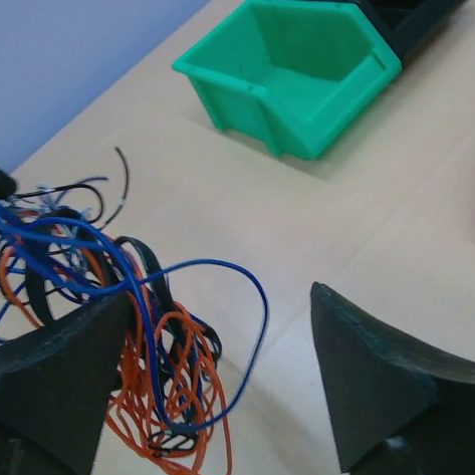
Should the operator aim the camera further left or right to frame the black bin located at (407, 22) in the middle?
Answer:
Right
If the black bin located at (407, 22) were dragged vertically to the bottom of the photo, would the bottom-right quarter contain it?
Answer:
Yes
